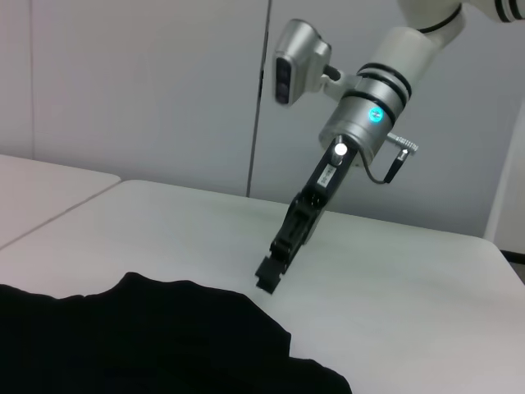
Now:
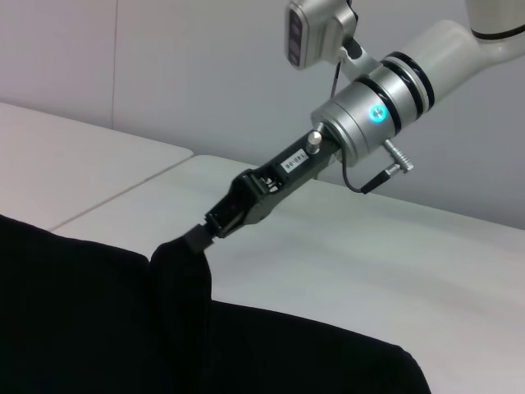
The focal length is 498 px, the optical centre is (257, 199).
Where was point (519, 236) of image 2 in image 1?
[443, 239]
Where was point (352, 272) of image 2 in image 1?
[283, 287]
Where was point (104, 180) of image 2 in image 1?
[22, 213]
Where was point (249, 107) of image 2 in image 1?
[176, 129]
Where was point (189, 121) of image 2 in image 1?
[115, 146]
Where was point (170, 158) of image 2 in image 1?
[96, 185]
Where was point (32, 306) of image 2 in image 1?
out of view
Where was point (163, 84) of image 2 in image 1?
[85, 110]
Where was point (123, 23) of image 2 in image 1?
[38, 50]
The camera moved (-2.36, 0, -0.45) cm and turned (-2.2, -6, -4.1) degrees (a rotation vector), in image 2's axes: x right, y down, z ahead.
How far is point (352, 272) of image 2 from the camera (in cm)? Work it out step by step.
Match in image 1: (283, 287)
Lens distortion: small
Corrected for the turn = (283, 287) rotated by (2.2, 6, 4.1) degrees = (330, 272)
Disparity in x = 330 - 352 = -22 px
Pixels from centre = 330 - 257 = 73 px
Depth = (focal length * move right - pixels from centre * move ahead) / disparity = (498 * (-2.36) - 73 * (-0.45)) / (-22) = (-1175.28 - (-32.85)) / (-22) = -1142.43 / (-22) = 51.9 cm
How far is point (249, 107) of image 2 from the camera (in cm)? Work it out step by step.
Match in image 1: (176, 129)
Lens distortion: small
Corrected for the turn = (176, 129) rotated by (2.2, 6, 4.1) degrees = (234, 107)
Disparity in x = 234 - 249 = -15 px
Pixels from centre = 234 - 257 = -23 px
Depth = (focal length * move right - pixels from centre * move ahead) / disparity = (498 * (-2.36) - (-23) * (-0.45)) / (-15) = (-1175.28 - 10.35) / (-15) = -1185.63 / (-15) = 79.0 cm
